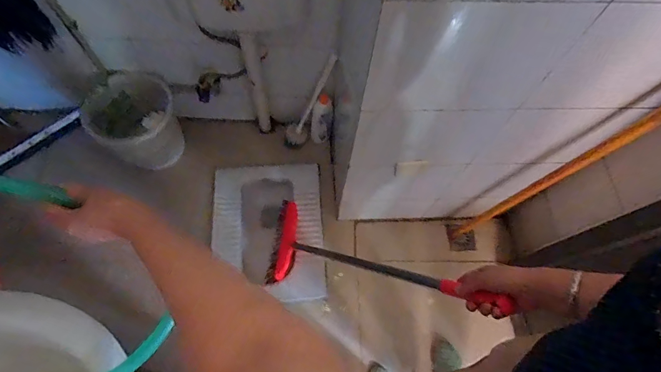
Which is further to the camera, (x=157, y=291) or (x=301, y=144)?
(x=301, y=144)

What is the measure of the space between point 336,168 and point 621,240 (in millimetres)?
1008

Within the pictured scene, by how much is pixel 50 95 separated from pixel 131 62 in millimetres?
463

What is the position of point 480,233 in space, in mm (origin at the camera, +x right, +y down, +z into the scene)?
(571, 179, 1335)

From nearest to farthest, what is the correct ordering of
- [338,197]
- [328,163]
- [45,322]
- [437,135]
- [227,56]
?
[45,322] → [437,135] → [227,56] → [338,197] → [328,163]

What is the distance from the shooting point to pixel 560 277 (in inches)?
17.73

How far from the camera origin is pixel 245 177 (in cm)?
136.0

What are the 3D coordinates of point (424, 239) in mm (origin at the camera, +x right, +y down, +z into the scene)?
(363, 206, 1357)

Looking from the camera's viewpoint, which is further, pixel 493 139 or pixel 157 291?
pixel 157 291

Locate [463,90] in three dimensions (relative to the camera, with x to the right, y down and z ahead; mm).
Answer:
(275, -198, 725)

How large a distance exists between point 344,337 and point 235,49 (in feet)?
3.28

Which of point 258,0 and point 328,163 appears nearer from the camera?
point 258,0

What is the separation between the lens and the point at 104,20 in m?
1.03

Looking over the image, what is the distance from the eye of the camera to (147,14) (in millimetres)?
979

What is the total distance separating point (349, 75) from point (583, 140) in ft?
2.30

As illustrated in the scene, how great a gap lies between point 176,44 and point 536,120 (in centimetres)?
102.4

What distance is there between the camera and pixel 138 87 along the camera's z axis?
4.146 feet

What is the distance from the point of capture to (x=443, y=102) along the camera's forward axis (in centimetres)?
74.3

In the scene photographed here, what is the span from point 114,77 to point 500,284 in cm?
133.3

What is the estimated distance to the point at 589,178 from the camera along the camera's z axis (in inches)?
35.52

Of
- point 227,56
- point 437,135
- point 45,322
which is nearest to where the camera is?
point 45,322

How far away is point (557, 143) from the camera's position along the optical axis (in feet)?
2.91

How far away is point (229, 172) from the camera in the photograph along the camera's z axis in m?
1.34
